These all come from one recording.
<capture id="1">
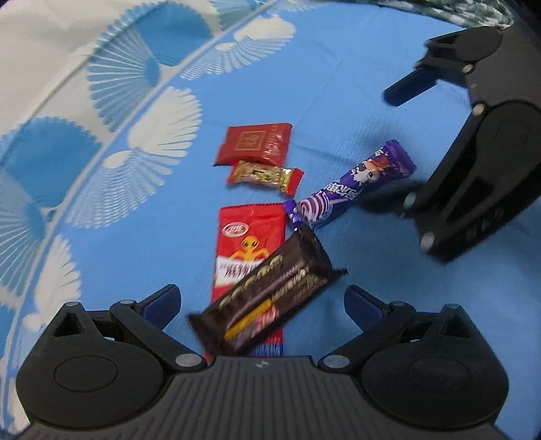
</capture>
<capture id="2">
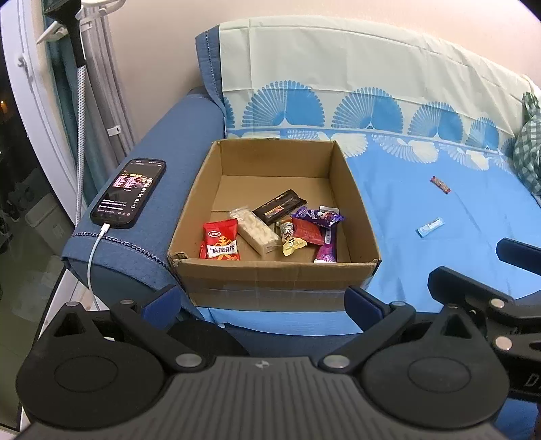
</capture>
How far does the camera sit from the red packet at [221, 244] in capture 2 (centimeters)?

About 44.2 cm.

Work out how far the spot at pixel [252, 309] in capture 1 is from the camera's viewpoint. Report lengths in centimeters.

About 16.2 cm.

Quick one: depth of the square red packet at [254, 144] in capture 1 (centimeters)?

About 24.7 cm.

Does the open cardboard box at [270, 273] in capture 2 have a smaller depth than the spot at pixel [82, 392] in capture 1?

Nope.

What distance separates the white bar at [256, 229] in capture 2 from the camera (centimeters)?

About 44.9 cm.

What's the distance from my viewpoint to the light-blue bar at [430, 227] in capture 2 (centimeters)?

About 50.9 cm.

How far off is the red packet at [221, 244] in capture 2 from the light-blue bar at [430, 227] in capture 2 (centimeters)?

About 47.8 cm.

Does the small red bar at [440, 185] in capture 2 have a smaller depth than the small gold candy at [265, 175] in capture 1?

Nope.

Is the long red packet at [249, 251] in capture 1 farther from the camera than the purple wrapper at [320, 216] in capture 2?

Nope.

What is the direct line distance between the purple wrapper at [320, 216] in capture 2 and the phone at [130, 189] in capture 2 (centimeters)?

About 33.3 cm.

